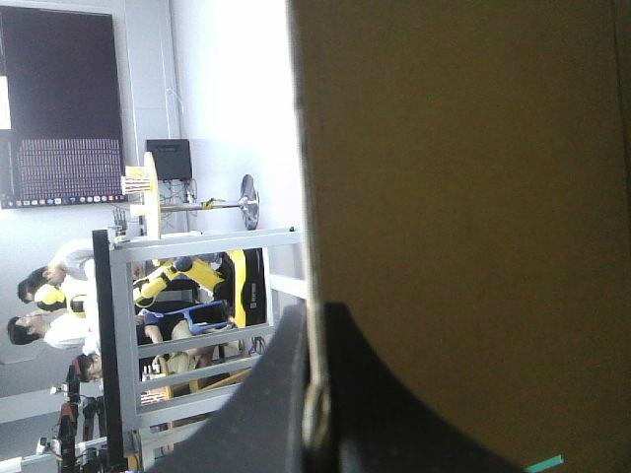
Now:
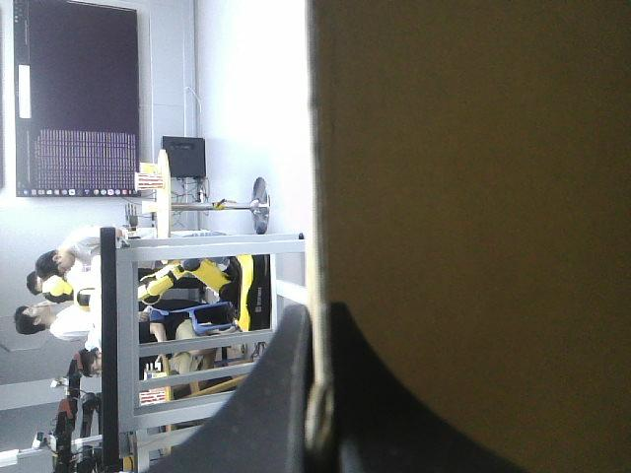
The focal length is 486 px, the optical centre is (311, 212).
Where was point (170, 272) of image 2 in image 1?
[162, 274]
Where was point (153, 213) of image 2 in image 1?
[141, 217]
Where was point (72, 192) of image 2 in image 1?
[58, 201]
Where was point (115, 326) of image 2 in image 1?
[113, 327]
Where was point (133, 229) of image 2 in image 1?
[123, 233]
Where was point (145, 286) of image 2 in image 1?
[139, 289]
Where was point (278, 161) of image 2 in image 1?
[264, 157]
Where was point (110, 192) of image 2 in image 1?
[97, 199]
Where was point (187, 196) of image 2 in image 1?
[175, 198]
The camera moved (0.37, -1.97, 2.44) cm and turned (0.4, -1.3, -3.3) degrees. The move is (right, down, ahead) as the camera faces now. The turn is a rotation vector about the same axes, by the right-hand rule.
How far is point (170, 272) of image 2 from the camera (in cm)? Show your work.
Same point in image 1: (162, 274)
Lens distortion: small
With the camera's turn undone = (162, 274) rotated by (-0.4, 1.3, 3.3) degrees = (170, 269)
Disparity in y = 269 - 272 = -3 px, too small to triangulate
Depth by eye ≈ 323.2 cm
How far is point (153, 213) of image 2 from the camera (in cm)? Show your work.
Same point in image 1: (141, 217)
Lens distortion: small
With the camera's turn undone = (141, 217) rotated by (-0.4, 1.3, 3.3) degrees = (153, 211)
Disparity in y = 211 - 213 = -2 px, too small to triangulate
Depth by eye ≈ 350.5 cm
